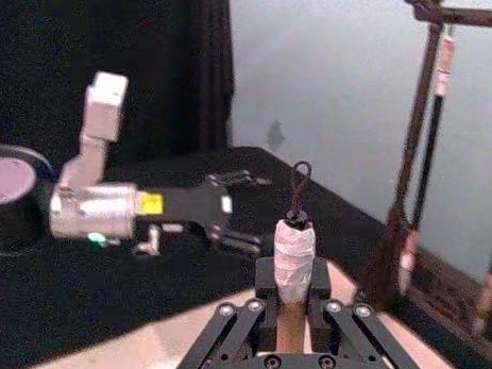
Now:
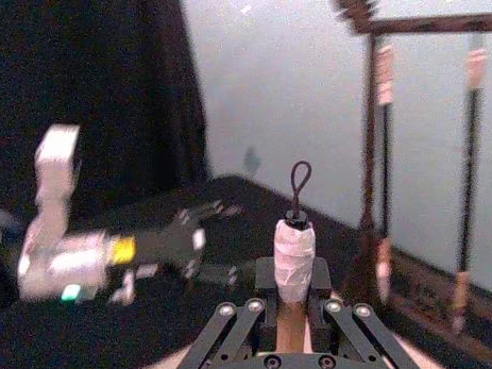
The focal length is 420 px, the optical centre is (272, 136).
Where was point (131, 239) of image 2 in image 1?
[159, 195]
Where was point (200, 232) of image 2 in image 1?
[227, 198]
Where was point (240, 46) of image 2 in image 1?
[282, 18]
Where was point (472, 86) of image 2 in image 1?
out of view
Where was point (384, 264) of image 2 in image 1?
[408, 256]
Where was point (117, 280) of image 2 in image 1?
[143, 232]
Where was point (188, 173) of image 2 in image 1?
[209, 139]
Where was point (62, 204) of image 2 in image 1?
[101, 150]
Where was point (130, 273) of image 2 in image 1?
[155, 228]
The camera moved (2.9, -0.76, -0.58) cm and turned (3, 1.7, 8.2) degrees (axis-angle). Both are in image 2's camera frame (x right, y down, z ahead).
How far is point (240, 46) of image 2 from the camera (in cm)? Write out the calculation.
In image 1: (282, 18)
Lens distortion: small
With the camera's turn undone = (282, 18) rotated by (-3, -1.7, -8.2) degrees = (254, 42)
Parallax in x = 254 - 240 = 14 px
Pixels from centre = 254 - 272 = -18 px
Depth = (focal length * move right - pixels from centre * move ahead) / parallax = (420 * 2.9 - (-18) * (-0.58)) / 14 = (1218 - 10.44) / 14 = 1207.56 / 14 = 86.3 cm
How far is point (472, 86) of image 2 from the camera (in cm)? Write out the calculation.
In image 1: out of view, so can't triangulate
Estimated depth: about 30.6 cm
